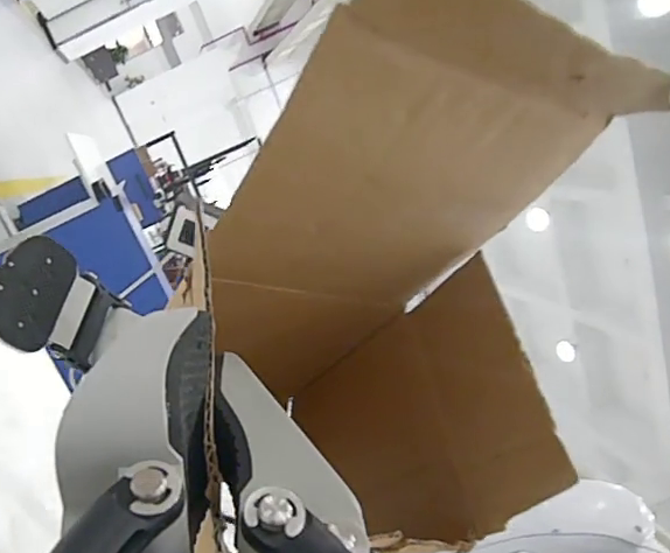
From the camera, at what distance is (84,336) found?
0.28 m

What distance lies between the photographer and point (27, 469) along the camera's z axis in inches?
18.69

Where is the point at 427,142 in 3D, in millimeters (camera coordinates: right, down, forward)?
(21, -31, 146)

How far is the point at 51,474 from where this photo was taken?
0.52 metres

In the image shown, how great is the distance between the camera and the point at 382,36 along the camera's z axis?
11.4 cm

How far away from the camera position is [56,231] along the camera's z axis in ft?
3.58

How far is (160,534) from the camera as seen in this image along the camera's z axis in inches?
3.00

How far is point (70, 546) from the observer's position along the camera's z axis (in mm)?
69

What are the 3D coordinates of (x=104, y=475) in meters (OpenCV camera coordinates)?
(-0.039, 0.034, 0.088)

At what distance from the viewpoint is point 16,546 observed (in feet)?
1.30

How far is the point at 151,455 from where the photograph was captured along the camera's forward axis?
9.1 centimetres
